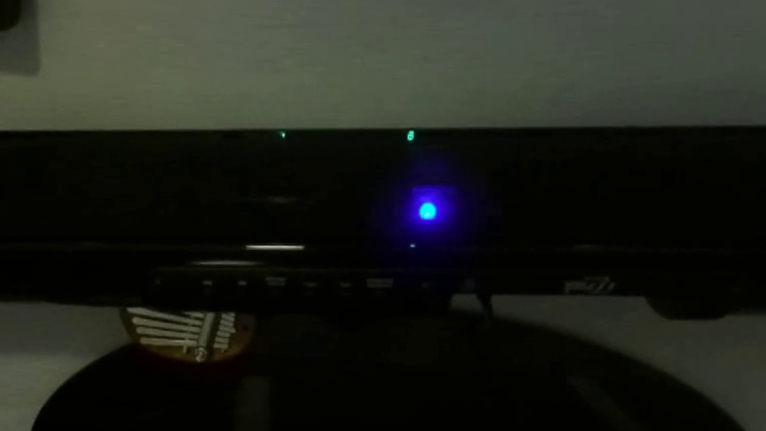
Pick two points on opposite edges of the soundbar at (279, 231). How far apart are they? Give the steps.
Physical size ≈ 7.3 cm
Endpoints: (279, 130), (280, 309)
Size in pixels = √((280 - 279)² + (309 - 130)²) = 179 px
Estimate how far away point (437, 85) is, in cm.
31.3
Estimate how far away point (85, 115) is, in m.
0.336
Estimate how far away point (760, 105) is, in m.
0.302
